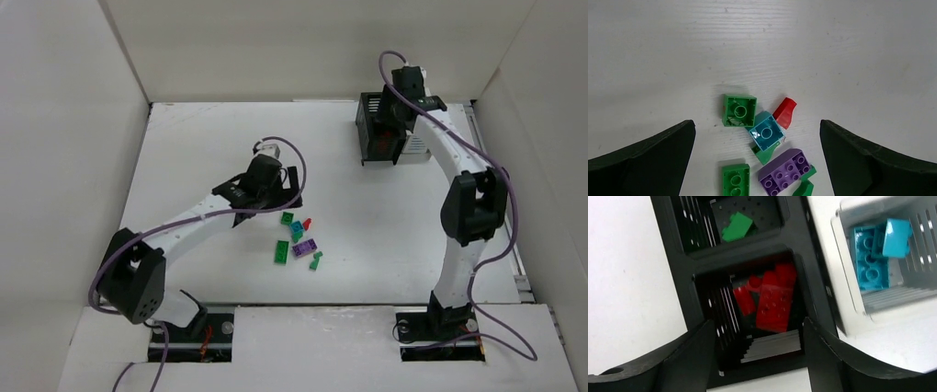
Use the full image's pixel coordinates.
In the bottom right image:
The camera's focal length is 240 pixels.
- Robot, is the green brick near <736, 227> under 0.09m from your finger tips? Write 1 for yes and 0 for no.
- 0
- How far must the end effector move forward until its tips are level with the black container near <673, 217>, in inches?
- Something like 3.0in.
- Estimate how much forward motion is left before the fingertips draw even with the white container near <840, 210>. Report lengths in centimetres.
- 6.7cm.
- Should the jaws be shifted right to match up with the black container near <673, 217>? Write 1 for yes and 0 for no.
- 0
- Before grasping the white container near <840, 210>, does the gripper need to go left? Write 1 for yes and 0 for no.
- 0
